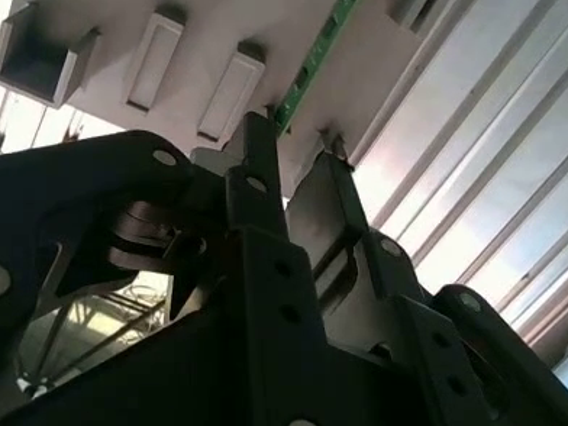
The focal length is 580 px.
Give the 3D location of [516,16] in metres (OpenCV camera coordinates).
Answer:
(0.126, -0.107, 0.315)

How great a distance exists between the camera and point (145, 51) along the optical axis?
0.297 metres

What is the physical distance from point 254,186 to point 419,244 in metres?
0.292

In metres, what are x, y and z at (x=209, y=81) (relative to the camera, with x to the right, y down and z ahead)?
(-0.042, -0.073, 0.318)

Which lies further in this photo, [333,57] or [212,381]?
[333,57]

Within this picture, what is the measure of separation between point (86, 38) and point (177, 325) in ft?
0.812

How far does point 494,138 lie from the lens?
353 mm

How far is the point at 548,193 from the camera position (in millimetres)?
375

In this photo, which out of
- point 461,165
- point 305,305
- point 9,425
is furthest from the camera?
point 461,165

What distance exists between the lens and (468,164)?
36.2 cm

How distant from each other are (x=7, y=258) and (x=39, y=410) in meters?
0.022

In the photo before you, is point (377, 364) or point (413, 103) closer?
point (377, 364)

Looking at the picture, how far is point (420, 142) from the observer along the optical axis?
1.158ft

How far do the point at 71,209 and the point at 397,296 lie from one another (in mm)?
59

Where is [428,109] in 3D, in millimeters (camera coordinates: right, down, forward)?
(85, -61, 341)

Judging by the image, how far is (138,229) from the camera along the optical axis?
109mm

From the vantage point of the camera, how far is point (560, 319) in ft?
1.416

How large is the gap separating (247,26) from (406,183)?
0.142 meters

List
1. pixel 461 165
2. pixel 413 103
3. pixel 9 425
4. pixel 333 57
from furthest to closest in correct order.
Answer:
pixel 461 165 > pixel 413 103 > pixel 333 57 > pixel 9 425

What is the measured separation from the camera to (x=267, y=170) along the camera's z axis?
0.419 feet

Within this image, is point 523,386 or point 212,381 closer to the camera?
point 212,381

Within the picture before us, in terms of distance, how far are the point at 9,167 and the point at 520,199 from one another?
34.8cm

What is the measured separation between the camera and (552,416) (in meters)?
0.102
